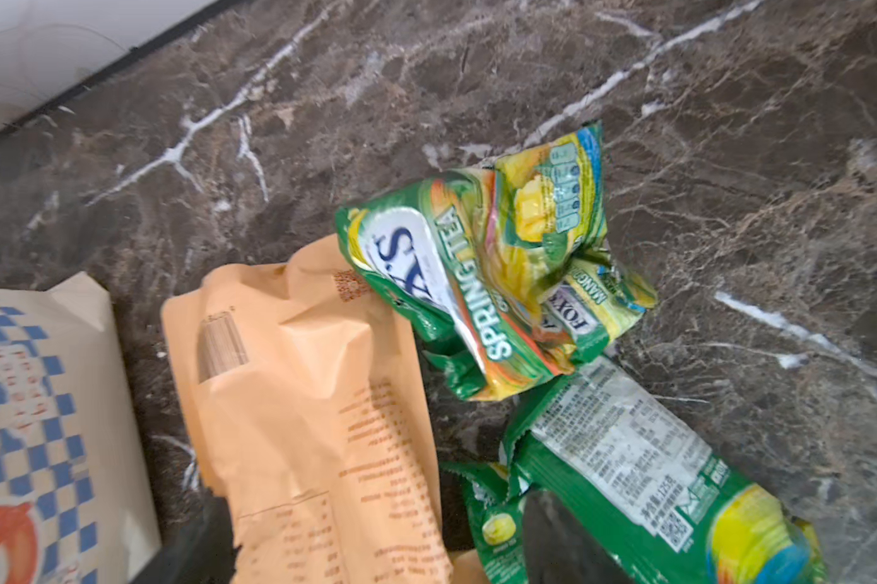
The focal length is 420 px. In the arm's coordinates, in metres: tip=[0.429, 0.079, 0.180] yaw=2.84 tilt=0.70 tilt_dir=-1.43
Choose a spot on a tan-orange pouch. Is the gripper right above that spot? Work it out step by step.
Tan-orange pouch: pixel (320, 424)
Spot straight below the gripper: (473, 407)
Offset right in the picture ≈ -0.080 m
Offset up in the picture ≈ -0.007 m
Picture right, in the arm's axes = (cos(yaw), sin(yaw)) = (cos(2.84), sin(2.84)) = (-0.955, 0.297)
Picture up, in the arm's axes = (-sin(yaw), cos(yaw)) = (-0.297, -0.955)
Move = offset right · picture right + offset up · picture up = -0.080 · (-0.955, 0.297) + (-0.007) · (-0.297, -0.955) = (0.078, -0.017) m
Goal = tip + move = (0.429, 0.079) + (0.078, -0.017) = (0.507, 0.062) m
Length of the move = √(0.078² + (-0.017)²) = 0.080 m
Lined up (within 0.02 m)? 0.080 ≥ 0.02, so no
